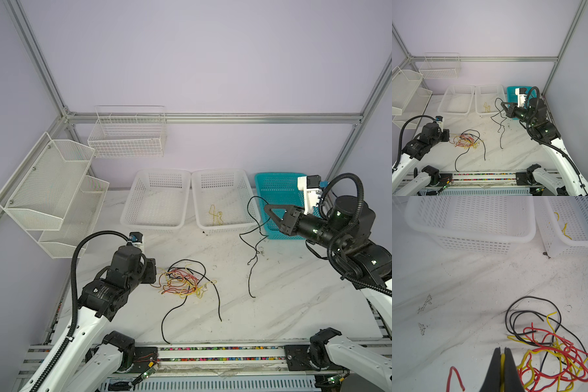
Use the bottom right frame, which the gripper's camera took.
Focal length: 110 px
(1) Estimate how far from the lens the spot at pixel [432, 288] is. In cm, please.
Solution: 29.7 cm
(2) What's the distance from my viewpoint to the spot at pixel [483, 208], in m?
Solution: 0.377 m
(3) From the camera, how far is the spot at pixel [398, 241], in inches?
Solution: 13.2 in
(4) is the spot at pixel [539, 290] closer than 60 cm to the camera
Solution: yes
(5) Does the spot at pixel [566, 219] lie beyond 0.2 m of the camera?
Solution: yes
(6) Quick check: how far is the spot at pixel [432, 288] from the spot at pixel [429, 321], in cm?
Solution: 7.5 cm
